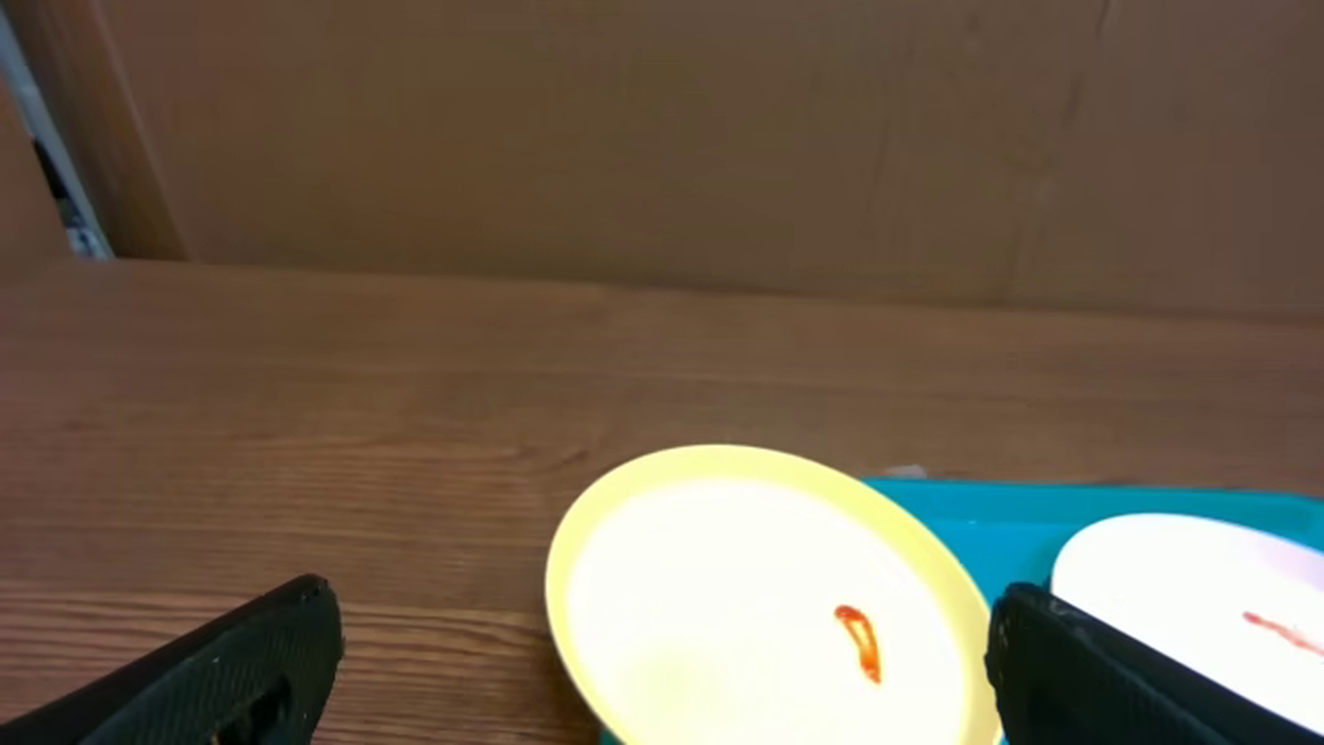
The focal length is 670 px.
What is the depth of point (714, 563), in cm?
31.4
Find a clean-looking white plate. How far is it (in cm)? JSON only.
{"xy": [725, 539], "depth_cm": 32.5}
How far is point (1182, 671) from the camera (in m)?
0.07
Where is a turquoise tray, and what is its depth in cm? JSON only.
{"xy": [1004, 524], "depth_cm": 35.8}
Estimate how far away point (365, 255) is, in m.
0.62
